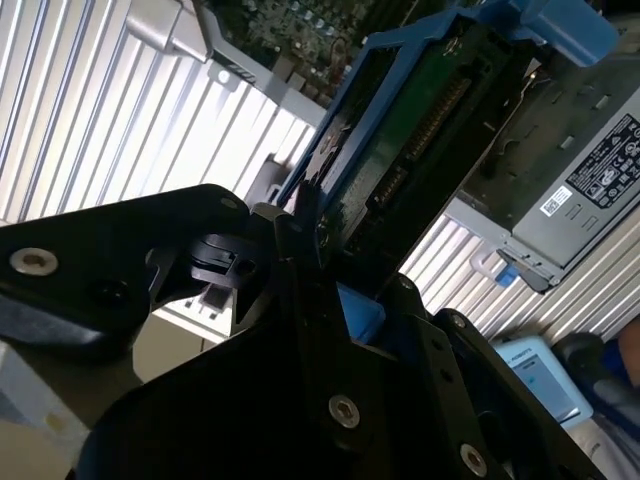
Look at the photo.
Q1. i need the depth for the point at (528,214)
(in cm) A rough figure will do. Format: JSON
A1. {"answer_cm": 34}

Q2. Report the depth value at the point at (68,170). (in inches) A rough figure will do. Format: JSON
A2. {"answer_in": 20}

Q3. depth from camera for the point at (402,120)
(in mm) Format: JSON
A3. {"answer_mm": 121}

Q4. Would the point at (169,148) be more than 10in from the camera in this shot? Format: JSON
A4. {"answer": true}

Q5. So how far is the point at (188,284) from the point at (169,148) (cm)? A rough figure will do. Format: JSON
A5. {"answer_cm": 43}

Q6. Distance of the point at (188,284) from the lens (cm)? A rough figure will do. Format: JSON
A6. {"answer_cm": 10}

